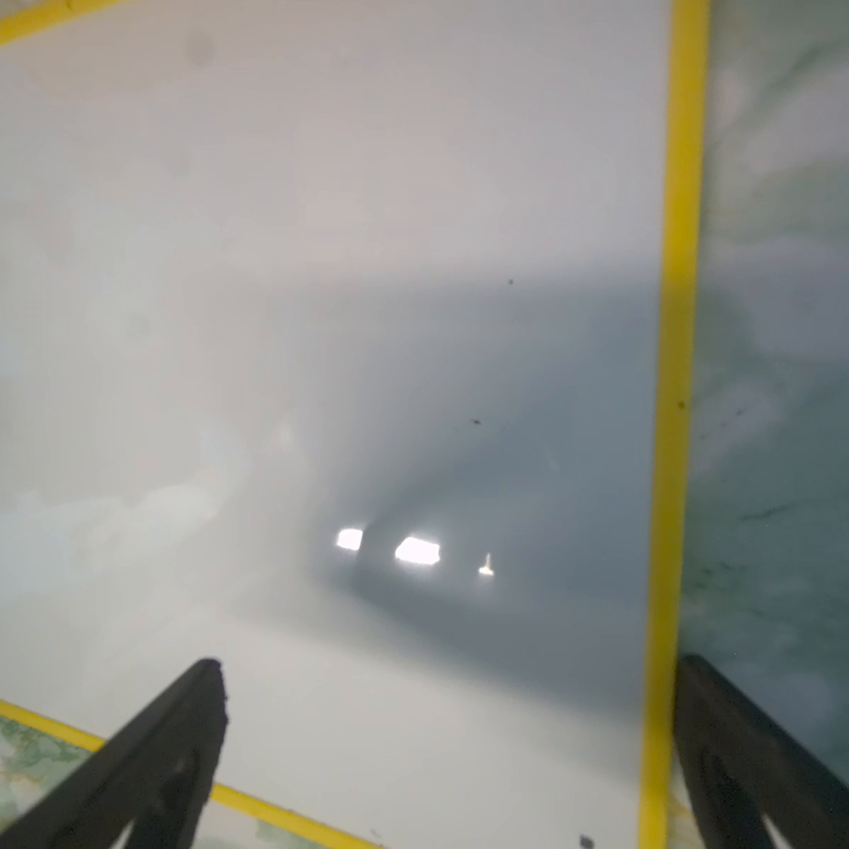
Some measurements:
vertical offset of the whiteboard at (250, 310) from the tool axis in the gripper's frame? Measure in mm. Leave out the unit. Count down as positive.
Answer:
-57
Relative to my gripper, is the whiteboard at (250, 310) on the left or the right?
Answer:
left
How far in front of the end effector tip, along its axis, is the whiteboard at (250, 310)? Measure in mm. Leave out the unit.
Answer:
54
